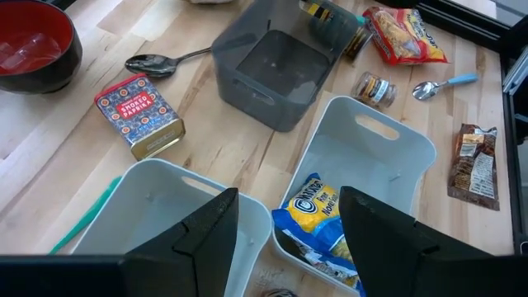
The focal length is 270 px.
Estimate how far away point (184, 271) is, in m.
0.05
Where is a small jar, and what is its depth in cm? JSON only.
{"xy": [375, 87], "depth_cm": 39.2}
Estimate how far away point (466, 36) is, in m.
0.54
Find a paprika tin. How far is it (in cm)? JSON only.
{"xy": [139, 115], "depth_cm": 29.7}
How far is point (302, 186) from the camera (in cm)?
28.6
